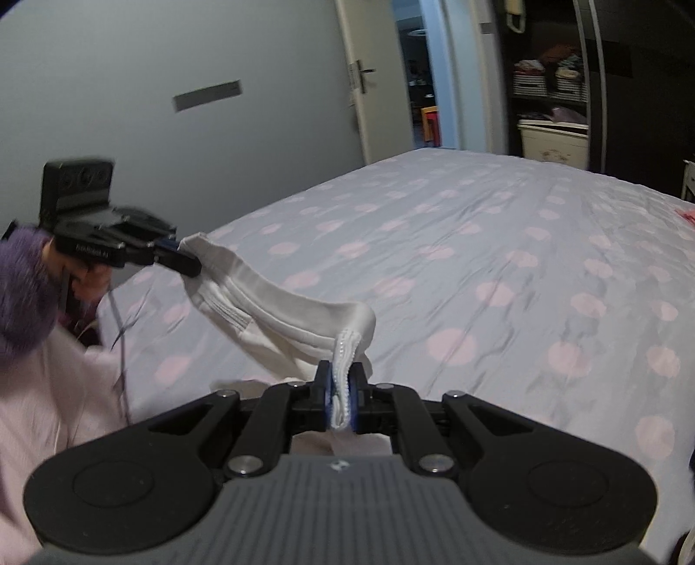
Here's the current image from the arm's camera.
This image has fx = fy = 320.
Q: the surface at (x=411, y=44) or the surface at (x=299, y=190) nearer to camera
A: The surface at (x=299, y=190).
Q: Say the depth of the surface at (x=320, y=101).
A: 1.94 m, roughly.
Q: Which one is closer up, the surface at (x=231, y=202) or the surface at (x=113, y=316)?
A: The surface at (x=113, y=316) is in front.
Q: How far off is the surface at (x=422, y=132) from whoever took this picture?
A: I'd estimate 3.79 m.
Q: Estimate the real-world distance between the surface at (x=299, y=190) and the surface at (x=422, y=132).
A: Approximately 2.56 m.
